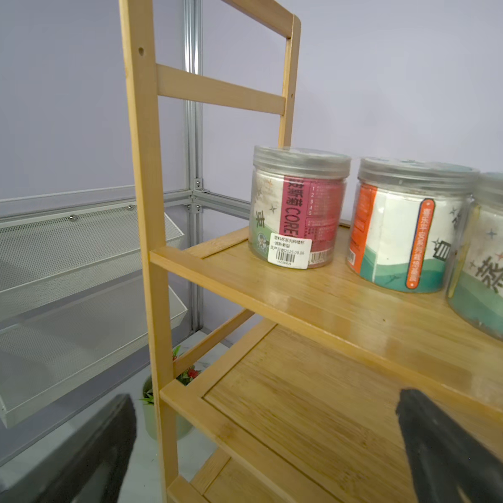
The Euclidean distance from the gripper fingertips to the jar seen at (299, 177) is 154 mm.
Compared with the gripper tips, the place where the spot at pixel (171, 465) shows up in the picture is lower.
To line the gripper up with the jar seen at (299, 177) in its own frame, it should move 24 mm right and 36 mm up.
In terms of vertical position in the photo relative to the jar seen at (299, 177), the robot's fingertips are further down.
